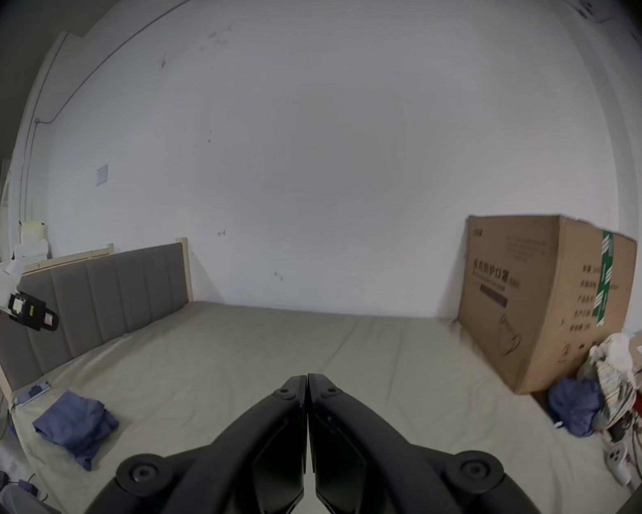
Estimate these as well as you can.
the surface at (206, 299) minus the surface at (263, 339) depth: 45 centimetres
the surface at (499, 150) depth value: 87 centimetres
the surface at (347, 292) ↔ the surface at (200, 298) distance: 89 centimetres
